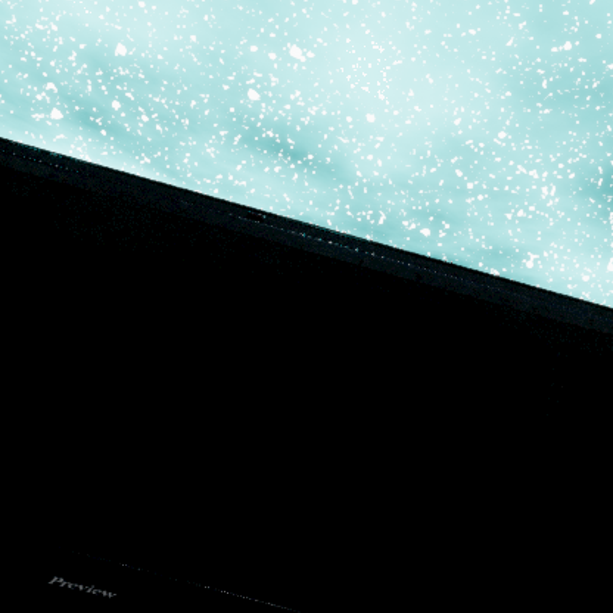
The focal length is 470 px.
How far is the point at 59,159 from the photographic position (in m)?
4.00

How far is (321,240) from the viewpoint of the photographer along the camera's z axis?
379cm

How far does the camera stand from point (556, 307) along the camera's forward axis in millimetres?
3654

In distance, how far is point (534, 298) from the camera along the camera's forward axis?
12.2 ft

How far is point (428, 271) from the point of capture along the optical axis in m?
3.73

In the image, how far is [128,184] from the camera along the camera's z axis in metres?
3.95

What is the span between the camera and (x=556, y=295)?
12.2 ft
